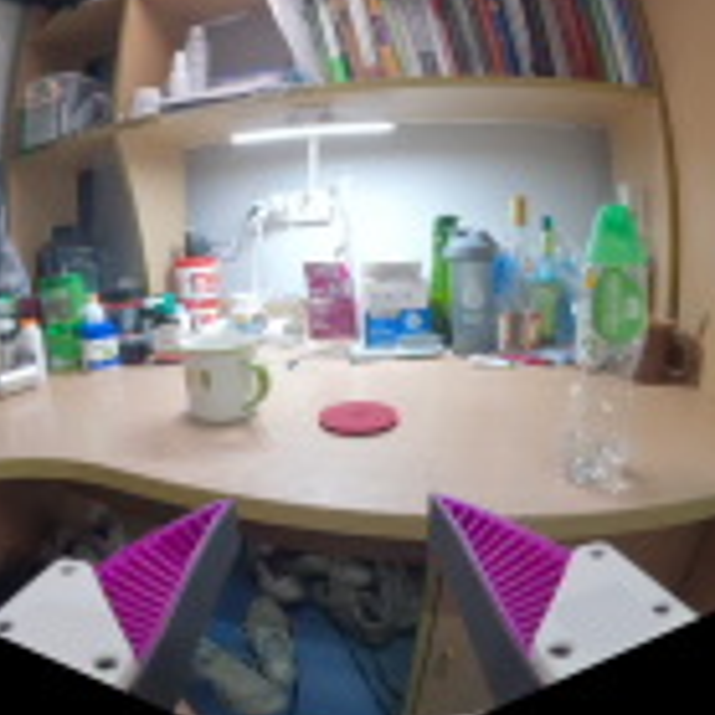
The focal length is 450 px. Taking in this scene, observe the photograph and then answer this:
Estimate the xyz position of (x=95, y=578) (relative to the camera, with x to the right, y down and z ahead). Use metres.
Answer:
(-0.064, 0.057, 0.088)

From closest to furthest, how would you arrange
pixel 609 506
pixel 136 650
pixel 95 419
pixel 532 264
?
pixel 136 650
pixel 609 506
pixel 95 419
pixel 532 264

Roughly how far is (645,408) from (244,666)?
968 mm

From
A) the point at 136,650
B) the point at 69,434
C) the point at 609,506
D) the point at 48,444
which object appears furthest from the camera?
the point at 69,434

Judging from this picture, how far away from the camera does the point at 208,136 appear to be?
828 millimetres

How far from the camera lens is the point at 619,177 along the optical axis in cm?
76.2

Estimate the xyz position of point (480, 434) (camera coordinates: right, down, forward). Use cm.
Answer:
(13.1, 8.2, 46.0)

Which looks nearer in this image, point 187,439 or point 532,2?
point 187,439

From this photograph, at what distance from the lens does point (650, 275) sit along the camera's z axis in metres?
0.669

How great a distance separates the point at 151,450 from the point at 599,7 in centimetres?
95.4

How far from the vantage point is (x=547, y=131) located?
0.870m

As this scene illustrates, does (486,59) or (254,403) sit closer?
(254,403)

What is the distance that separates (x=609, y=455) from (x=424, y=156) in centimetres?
81.7

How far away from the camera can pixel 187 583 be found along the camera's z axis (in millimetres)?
99

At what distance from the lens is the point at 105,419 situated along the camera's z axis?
0.496 m

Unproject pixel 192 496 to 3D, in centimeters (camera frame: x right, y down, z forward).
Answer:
(-14.2, 12.4, 36.4)

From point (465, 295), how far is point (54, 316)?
721 mm

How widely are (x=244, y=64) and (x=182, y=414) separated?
2.966 ft

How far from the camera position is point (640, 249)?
0.282m

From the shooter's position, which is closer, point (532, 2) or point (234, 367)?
point (234, 367)

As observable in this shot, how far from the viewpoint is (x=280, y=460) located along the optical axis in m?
0.418

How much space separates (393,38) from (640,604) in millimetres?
794

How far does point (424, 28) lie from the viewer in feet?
1.968
